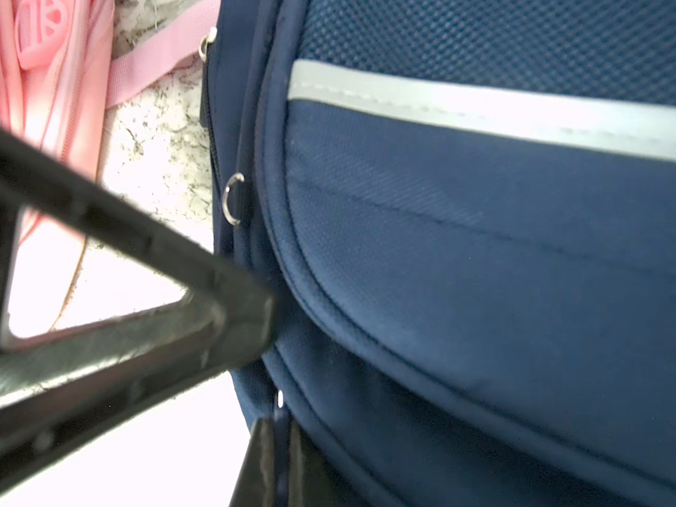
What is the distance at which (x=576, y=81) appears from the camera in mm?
71

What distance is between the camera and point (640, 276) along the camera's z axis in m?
0.07

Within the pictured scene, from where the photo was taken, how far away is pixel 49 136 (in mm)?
162

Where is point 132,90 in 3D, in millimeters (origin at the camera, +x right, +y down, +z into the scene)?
(-115, -84, 178)

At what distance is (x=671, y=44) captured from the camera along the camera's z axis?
68mm

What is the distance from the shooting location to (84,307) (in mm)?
179

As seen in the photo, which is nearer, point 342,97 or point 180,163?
point 342,97

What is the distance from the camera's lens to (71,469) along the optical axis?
0.18m

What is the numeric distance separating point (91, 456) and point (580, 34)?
0.25m

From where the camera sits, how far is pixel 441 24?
0.08 m

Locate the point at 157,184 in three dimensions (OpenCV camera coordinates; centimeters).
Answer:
(-9.5, -3.4, 17.2)

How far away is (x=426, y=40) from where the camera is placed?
0.08 m

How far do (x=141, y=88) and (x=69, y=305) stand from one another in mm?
122

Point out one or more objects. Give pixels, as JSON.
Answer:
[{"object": "ring", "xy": [232, 198]}]

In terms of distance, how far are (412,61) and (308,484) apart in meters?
0.08

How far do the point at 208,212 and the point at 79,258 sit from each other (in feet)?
0.29

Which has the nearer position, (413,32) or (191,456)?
(413,32)
